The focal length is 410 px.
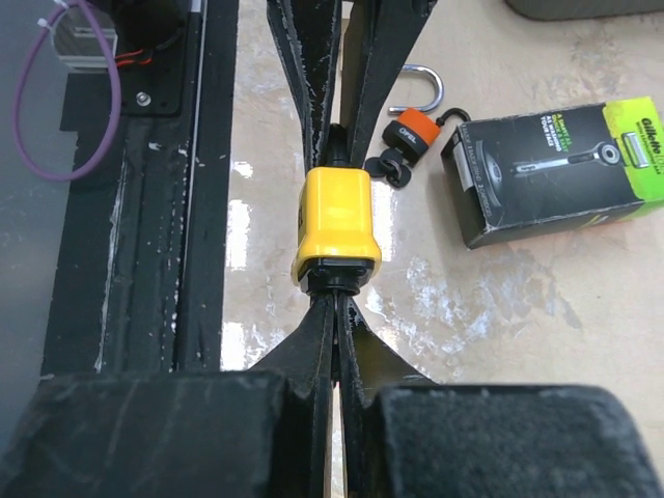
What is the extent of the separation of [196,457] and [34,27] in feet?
1.853

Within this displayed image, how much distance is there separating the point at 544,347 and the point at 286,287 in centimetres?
24.6

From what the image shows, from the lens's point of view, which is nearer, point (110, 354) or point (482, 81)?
point (110, 354)

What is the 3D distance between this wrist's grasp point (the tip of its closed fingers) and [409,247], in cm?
25.5

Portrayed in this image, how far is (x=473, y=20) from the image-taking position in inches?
18.13

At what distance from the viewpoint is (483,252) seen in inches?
15.61

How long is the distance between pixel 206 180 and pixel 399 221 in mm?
195

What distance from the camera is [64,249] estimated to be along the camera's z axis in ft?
1.219

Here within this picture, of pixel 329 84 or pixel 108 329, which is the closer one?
pixel 329 84

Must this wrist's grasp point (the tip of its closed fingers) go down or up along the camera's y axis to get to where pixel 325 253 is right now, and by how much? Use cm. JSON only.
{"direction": "up", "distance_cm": 1.8}

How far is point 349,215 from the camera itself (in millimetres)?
135

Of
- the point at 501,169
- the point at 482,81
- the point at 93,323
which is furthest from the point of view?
the point at 482,81

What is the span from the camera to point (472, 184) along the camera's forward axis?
33.1 centimetres

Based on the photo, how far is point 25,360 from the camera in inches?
13.68

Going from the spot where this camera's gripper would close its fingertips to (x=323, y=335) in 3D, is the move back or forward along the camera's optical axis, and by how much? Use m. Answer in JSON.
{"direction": "back", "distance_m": 0.047}

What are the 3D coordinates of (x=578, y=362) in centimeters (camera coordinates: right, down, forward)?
(22.1, 10.0, 37.5)

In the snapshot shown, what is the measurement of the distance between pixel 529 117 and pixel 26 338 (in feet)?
1.561

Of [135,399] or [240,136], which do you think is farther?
[240,136]

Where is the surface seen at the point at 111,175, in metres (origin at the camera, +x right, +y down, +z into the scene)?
(-0.221, -0.077, 0.391)

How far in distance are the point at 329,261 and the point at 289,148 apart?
30.7 cm

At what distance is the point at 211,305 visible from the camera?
0.376m

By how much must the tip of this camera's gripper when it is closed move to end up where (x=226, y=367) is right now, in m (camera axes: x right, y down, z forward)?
(-0.099, 0.082, 0.213)

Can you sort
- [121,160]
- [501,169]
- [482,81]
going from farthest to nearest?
1. [482,81]
2. [121,160]
3. [501,169]

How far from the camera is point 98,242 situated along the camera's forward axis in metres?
0.375

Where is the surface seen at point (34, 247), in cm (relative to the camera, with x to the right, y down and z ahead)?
(-28.1, -0.7, 37.1)

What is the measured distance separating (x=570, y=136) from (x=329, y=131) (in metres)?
0.281

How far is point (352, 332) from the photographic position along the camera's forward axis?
10.5 centimetres
